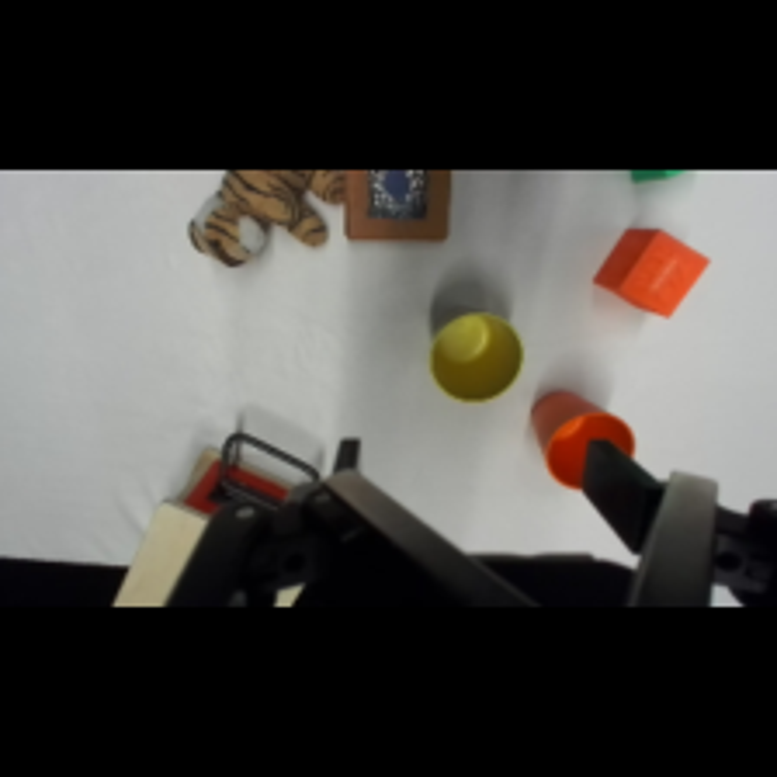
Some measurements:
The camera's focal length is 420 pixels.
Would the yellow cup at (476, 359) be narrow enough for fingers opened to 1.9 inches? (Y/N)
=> N
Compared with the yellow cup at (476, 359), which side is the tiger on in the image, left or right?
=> left
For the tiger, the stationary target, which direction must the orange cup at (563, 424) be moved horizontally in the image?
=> left
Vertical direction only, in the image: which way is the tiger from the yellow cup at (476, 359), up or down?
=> up
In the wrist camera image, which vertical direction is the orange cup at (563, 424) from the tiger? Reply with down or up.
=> down
